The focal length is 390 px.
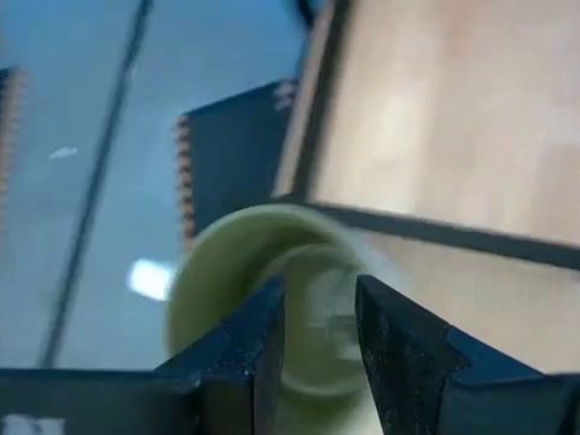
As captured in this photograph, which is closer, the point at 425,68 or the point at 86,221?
the point at 425,68

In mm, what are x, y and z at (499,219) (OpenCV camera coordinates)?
(191, 2, 359)

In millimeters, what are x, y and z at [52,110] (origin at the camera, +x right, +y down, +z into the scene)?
(-1128, -508, 1826)

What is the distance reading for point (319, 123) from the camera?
43.7cm

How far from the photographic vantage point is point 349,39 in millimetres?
453

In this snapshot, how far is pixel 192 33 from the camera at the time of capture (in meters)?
1.603

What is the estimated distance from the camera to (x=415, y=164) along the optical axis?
0.397 meters

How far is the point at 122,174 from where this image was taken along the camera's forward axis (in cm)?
156.5

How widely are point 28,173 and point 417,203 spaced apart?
6.399 feet

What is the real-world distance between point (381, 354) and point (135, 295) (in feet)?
4.847

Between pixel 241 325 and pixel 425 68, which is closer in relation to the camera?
pixel 241 325

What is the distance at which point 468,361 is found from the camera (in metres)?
0.061

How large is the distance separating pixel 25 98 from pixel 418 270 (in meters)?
2.207

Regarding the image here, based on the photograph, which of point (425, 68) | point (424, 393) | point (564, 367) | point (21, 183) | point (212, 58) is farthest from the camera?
point (21, 183)

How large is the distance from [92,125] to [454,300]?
1768 mm

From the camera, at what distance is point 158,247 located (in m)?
1.429

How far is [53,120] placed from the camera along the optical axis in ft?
5.934

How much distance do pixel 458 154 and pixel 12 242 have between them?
6.429ft

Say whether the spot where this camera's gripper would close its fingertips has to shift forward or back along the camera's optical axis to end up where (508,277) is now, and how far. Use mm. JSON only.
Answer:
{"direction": "forward", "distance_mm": 237}

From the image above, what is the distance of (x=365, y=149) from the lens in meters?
0.418

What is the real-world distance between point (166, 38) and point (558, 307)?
1737 mm

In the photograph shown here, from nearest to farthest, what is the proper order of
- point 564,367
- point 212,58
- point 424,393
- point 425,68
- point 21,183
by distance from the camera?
point 424,393 → point 564,367 → point 425,68 → point 212,58 → point 21,183

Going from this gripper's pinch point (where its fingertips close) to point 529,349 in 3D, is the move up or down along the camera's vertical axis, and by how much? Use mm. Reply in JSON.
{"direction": "down", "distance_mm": 91}

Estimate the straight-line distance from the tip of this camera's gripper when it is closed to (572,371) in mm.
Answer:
319

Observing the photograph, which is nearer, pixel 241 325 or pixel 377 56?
pixel 241 325

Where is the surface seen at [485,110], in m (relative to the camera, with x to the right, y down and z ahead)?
(0.191, -0.105, 0.385)

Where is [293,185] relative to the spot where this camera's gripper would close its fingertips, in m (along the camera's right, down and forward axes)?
(-0.005, -0.056, 0.325)
